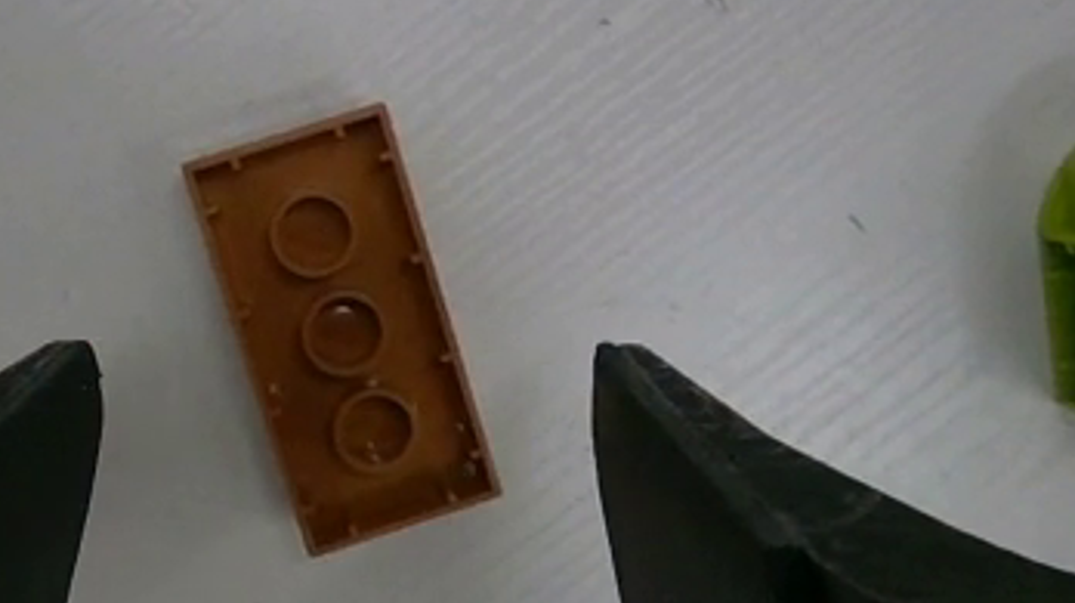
Query: the orange plate, width
A rough figure will do. Tell me briefly.
Result: The width across the orange plate works out to 3 centimeters.
Query: From the image, estimate how long the orange plate really is. A rough figure will do. Tell me briefly.
Result: The real-world length of the orange plate comes to approximately 6 centimeters.
Query: Tell me the distance from the viewpoint to the orange plate. A rough figure will do. Tell me briefly.
Result: From where the picture was taken, the orange plate is about 18 centimeters away.
